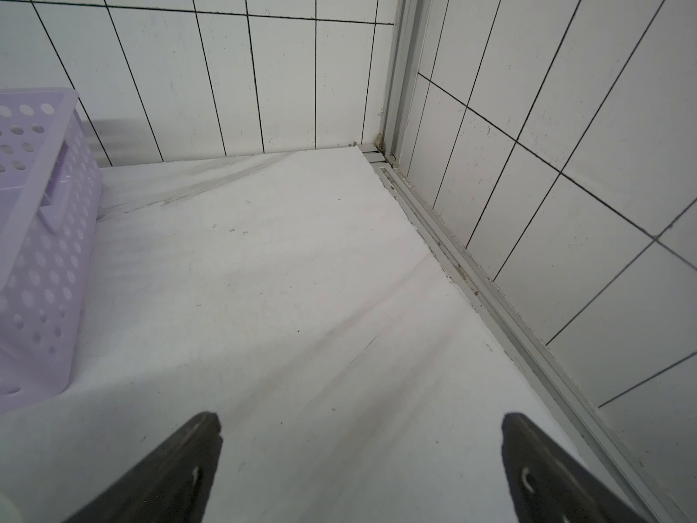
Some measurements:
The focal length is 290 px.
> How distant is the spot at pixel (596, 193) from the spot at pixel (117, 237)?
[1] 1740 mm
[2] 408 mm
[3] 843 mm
[2] 408 mm
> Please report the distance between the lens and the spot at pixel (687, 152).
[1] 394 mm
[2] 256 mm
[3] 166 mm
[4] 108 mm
[3] 166 mm
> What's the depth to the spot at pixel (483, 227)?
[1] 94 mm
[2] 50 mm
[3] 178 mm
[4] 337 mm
[4] 337 mm
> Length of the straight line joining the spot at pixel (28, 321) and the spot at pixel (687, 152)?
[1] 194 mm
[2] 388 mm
[2] 388 mm
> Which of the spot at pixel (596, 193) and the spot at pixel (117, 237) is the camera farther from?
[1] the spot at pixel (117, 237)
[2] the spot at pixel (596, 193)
[1] the spot at pixel (117, 237)
